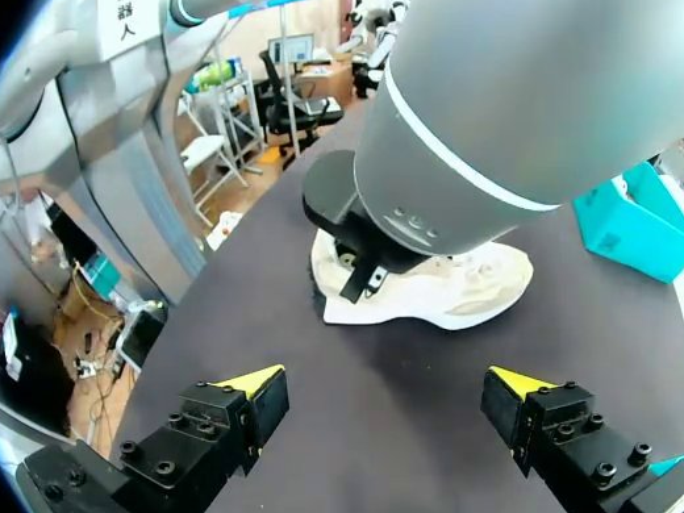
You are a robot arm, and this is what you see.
Of the two, the spot at (428, 236) and the spot at (321, 388), which one is farther back? The spot at (321, 388).
Which is farther from the spot the photo was taken from, the shoe at (475, 291) or the spot at (558, 400)? The shoe at (475, 291).
How far is the spot at (380, 113) from where the picture was taken? Around 9.1 cm.
So how far away from us is the spot at (274, 464) in this picture? Around 23.7 cm.
I want to know how far the spot at (359, 37) is from the camera. Around 339.9 cm.
The spot at (219, 263) — depth? Around 43.0 cm.
